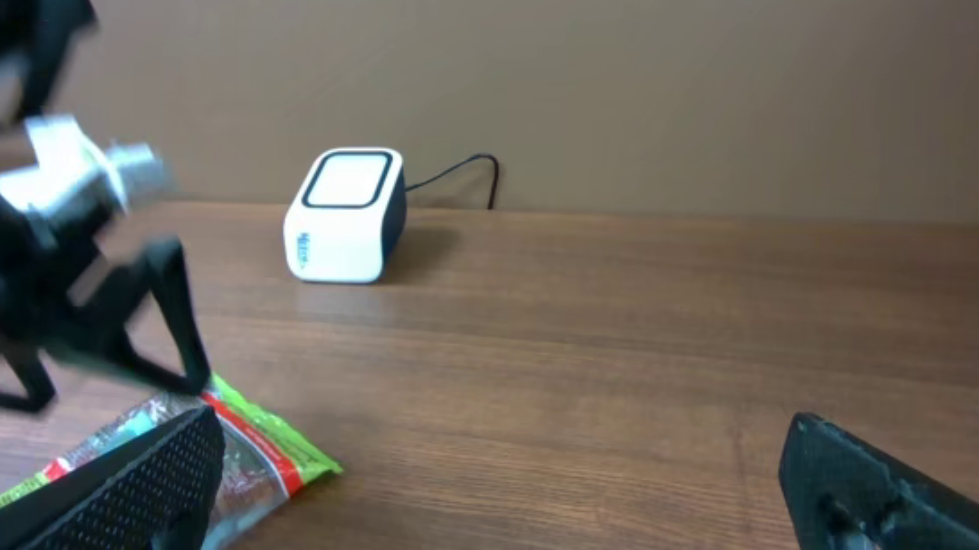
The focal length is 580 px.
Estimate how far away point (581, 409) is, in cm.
36.2
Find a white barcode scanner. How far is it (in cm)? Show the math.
Position in the image: (346, 215)
Opposite edges: (287, 214), (406, 214)
Size in pixels = 406 - 287 = 119 px
Actual size ≈ 10.5 cm
Distance = focal length · actual size / size in pixels = 580 · 10.5 / 119 = 51.2 cm
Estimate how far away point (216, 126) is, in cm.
66.8
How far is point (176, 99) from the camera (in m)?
0.661
